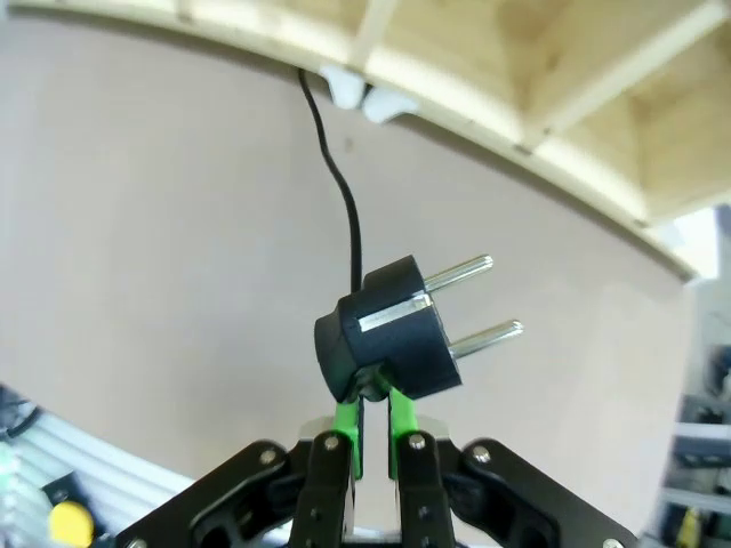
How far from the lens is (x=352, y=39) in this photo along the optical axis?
0.352m

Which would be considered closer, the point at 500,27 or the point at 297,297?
the point at 297,297

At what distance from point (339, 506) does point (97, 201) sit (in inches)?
15.07

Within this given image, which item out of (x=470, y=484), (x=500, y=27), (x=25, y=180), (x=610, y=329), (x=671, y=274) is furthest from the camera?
(x=671, y=274)

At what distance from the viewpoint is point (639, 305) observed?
48.1cm

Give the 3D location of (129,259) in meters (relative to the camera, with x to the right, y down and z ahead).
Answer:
(-0.218, -0.022, 0.338)

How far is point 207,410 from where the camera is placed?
33.6cm

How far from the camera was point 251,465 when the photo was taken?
0.095 metres

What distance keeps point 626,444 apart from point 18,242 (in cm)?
75.1

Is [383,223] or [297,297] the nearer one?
[297,297]

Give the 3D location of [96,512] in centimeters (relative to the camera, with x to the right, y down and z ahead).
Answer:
(-34.6, 29.4, 39.3)

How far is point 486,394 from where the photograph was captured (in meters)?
0.404

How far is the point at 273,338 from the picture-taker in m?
0.362

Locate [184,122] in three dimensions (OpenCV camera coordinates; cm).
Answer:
(-18.4, -16.3, 37.0)

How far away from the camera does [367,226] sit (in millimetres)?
400

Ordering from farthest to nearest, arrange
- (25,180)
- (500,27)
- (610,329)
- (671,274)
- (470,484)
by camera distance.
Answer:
(671,274)
(610,329)
(500,27)
(25,180)
(470,484)

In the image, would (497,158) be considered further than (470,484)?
Yes

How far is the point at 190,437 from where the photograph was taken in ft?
1.076

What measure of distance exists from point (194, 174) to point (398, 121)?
0.221m

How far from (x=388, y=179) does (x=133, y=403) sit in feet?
1.080

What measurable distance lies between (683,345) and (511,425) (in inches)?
13.88

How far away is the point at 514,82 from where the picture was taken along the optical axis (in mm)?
395

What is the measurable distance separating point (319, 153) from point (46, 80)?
1.143ft
